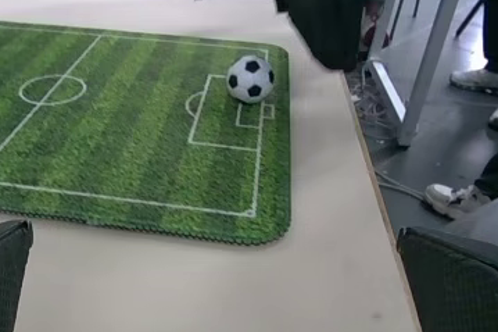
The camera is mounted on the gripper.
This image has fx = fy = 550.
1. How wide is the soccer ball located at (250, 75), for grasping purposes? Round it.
1in
